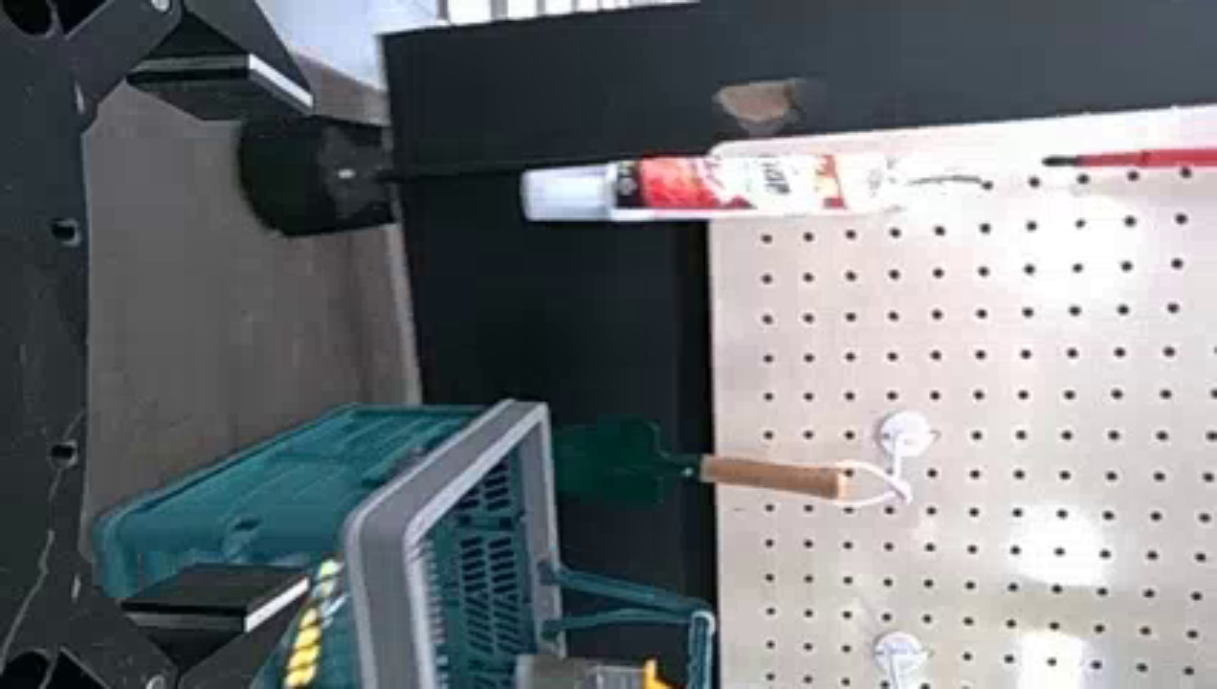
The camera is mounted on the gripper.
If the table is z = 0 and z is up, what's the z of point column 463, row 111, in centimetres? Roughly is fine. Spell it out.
seven centimetres
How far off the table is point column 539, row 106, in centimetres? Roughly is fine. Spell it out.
thirteen centimetres
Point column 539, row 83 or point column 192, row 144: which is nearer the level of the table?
point column 192, row 144
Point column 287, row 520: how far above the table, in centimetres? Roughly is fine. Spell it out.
nine centimetres
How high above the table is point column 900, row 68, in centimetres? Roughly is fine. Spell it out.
forty-one centimetres
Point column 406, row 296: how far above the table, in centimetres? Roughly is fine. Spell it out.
zero centimetres
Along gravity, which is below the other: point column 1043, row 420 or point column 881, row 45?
point column 881, row 45
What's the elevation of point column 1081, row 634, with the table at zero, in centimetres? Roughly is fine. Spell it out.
fifty-three centimetres
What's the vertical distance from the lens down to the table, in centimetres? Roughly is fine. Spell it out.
twenty-eight centimetres
